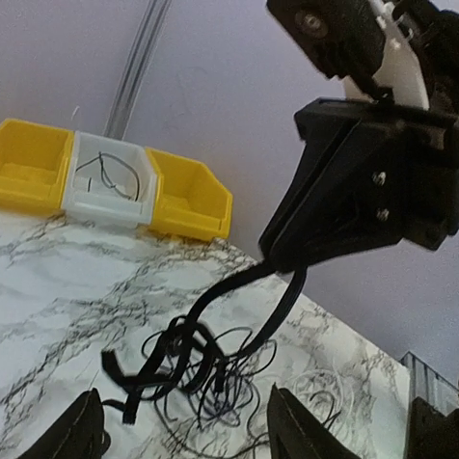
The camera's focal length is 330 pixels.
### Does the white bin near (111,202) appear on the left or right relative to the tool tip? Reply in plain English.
From what I can see, left.

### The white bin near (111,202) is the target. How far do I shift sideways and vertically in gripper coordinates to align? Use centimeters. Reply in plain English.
It's 9.4 cm left and 4.2 cm down.

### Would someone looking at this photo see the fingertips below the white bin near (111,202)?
Yes.

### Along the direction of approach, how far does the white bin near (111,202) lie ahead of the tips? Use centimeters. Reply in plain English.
It's 33.1 cm.

